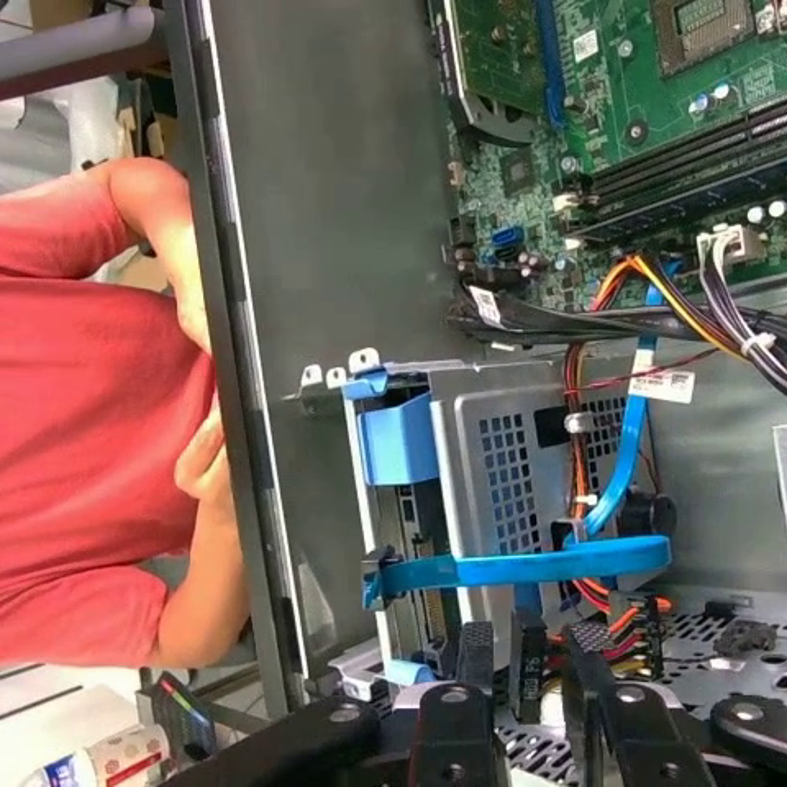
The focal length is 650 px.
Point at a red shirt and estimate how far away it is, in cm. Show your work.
Pixel: (66, 412)
Endpoints: (90, 181), (90, 663)
Span in pixels = 663 - 181 = 482 px
Real span ~ 52.0 cm
Distance = focal length * real span / span in pixels = 650 * 52.0 / 482 = 70.1 cm
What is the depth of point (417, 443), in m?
0.223
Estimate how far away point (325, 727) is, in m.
0.103
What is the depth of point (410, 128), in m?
0.366
